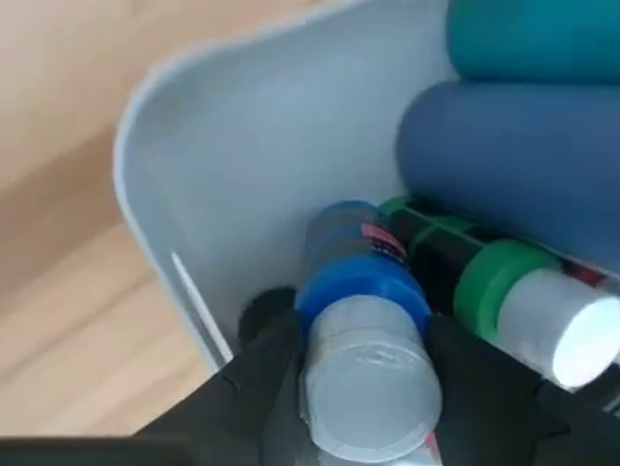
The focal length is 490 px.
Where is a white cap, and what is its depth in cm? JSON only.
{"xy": [560, 318], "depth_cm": 12.3}
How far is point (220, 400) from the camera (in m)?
0.066
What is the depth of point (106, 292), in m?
0.177
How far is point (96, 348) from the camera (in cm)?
18.3
